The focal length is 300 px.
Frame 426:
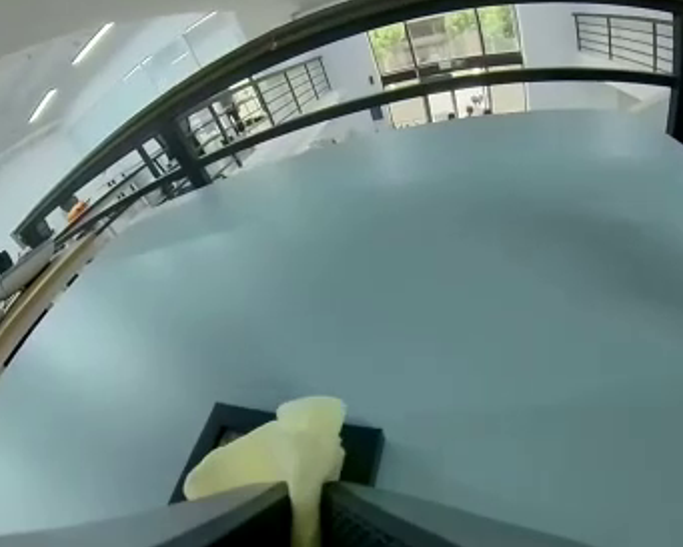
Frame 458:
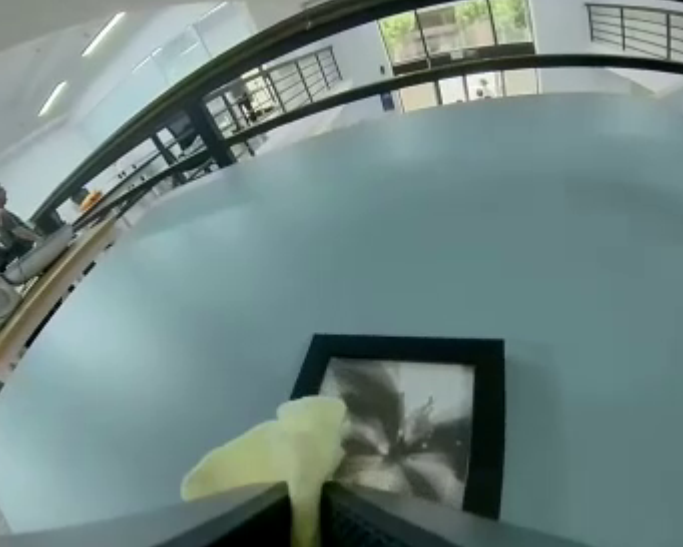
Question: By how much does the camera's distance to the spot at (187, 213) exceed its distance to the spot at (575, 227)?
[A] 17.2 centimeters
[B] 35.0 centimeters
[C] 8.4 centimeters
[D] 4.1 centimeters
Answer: [B] 35.0 centimeters

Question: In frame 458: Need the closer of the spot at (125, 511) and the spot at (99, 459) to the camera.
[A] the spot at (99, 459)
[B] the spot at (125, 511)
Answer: [B] the spot at (125, 511)

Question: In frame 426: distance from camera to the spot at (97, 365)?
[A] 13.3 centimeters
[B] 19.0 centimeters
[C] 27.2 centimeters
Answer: [C] 27.2 centimeters

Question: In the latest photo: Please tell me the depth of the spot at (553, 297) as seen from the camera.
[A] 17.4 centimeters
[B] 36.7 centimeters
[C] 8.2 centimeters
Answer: [A] 17.4 centimeters

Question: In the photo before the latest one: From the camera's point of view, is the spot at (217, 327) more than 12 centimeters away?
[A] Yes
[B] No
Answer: [A] Yes

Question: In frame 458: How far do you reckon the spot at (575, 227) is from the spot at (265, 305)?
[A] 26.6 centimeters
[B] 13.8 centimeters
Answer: [A] 26.6 centimeters

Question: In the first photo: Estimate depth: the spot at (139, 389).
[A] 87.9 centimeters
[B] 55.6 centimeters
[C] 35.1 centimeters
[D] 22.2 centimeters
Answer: [D] 22.2 centimeters

